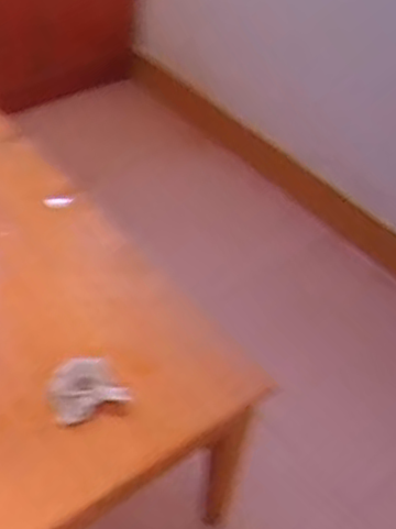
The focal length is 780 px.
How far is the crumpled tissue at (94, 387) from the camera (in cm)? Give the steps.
Edges: (56, 420), (127, 389)
Actual span ≈ 12.5 cm
Span in pixels = √((127 - 56)² + (420 - 389)²) = 77 px
Depth = focal length · actual span / span in pixels = 780 · 12.5 / 77 = 126.6 cm
